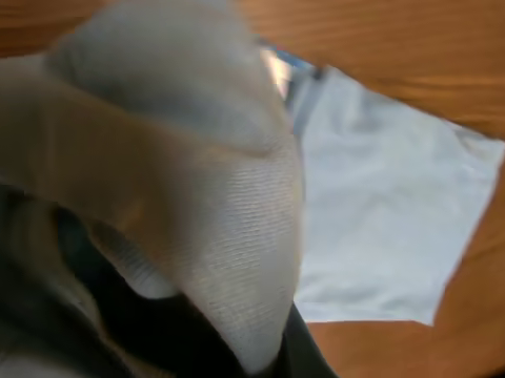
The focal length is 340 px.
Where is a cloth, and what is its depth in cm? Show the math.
Pixel: (401, 168)
Edges: (316, 320), (409, 107)
Span in the image = √((409 - 316)² + (320 - 107)²) = 232 px
Actual span ≈ 20.4 cm
Depth = focal length · actual span / span in the image = 340 · 20.4 / 232 = 29.9 cm
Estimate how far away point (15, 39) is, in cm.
18.9
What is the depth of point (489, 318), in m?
0.396
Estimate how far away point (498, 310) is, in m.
0.396
